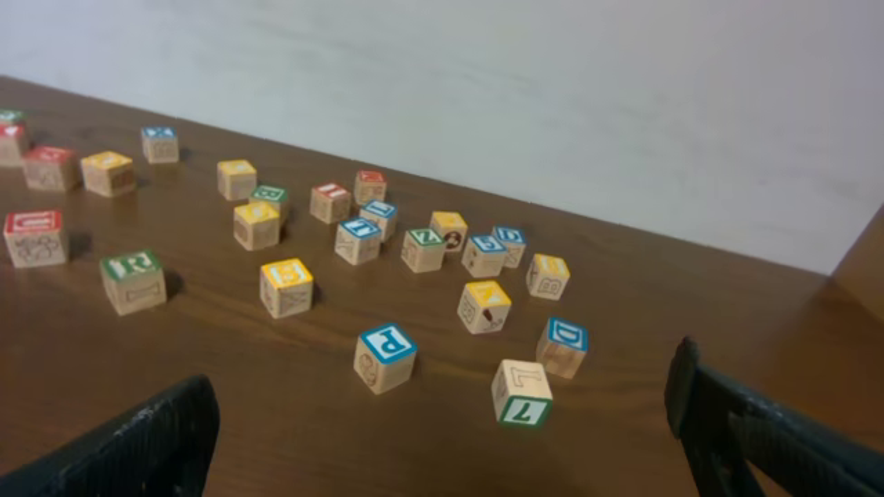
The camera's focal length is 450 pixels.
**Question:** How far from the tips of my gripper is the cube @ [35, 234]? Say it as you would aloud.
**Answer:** thirty-six centimetres

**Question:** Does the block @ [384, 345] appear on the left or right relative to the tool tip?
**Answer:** left

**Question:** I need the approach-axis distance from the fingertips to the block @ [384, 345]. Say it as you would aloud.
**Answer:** seventeen centimetres

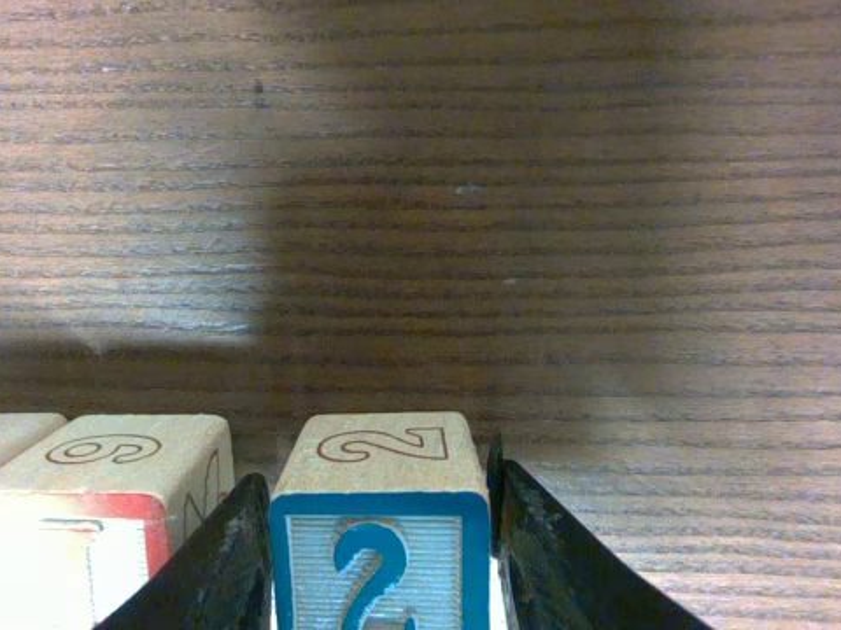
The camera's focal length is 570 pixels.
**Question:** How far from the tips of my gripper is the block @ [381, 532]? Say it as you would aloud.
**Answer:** two centimetres

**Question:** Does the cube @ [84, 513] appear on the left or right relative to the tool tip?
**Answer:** left

